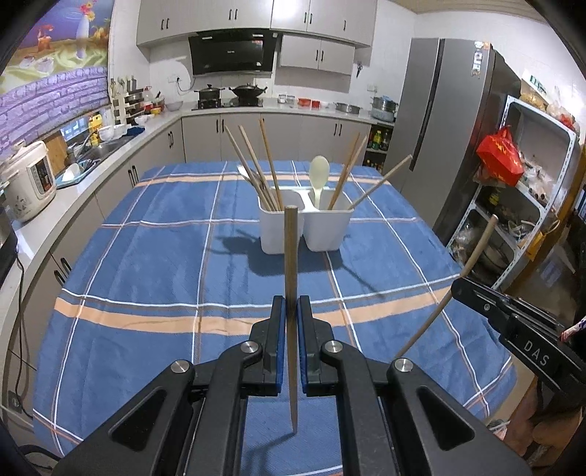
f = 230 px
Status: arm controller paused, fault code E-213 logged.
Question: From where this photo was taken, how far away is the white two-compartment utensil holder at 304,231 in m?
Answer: About 0.380 m

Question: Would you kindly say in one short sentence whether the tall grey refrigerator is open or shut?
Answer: The refrigerator is shut.

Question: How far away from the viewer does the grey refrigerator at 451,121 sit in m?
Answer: About 1.090 m

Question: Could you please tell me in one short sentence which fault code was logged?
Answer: The logged fault code is E-213.

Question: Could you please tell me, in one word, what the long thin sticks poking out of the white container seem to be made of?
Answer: Wood

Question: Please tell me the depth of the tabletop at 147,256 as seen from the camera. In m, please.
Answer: About 0.348 m

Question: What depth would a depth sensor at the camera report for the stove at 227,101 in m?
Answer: About 2.039 m

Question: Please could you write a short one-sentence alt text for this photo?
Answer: A black gripper reaches over a blue striped tablecloth towards a white utensil holder in a kitchen.

